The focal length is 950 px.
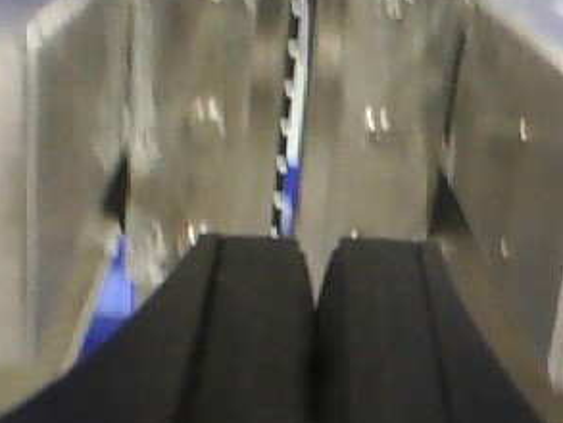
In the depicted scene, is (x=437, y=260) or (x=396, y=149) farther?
(x=396, y=149)

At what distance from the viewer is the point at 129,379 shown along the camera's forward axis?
81 mm

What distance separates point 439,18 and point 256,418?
23.5 centimetres

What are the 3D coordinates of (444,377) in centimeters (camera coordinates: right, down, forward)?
(1.5, 1.5, 8.7)

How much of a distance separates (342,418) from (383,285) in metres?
0.023

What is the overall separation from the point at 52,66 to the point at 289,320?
10.2 centimetres

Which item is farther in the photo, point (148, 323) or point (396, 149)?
point (396, 149)

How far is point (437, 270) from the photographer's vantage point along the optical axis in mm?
105

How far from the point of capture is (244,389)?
8.4 centimetres

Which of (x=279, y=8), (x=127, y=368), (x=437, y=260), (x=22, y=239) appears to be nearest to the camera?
(x=127, y=368)

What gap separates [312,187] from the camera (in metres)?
0.330

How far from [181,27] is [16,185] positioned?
129 mm

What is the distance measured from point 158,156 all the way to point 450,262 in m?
0.102

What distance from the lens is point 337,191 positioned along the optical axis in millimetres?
329

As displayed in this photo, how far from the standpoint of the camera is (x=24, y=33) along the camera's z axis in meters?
0.169

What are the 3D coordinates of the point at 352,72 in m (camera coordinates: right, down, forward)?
(0.024, -0.046, 0.310)

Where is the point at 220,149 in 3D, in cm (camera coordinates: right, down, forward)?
(-2.0, -2.1, 31.6)

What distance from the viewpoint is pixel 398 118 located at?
1.036 ft

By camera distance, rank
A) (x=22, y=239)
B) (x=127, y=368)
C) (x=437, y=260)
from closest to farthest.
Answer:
(x=127, y=368)
(x=437, y=260)
(x=22, y=239)

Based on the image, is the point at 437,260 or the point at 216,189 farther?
the point at 216,189

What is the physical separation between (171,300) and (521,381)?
0.158 metres

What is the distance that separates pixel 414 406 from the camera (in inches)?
3.23

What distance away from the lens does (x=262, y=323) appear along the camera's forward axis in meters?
0.095
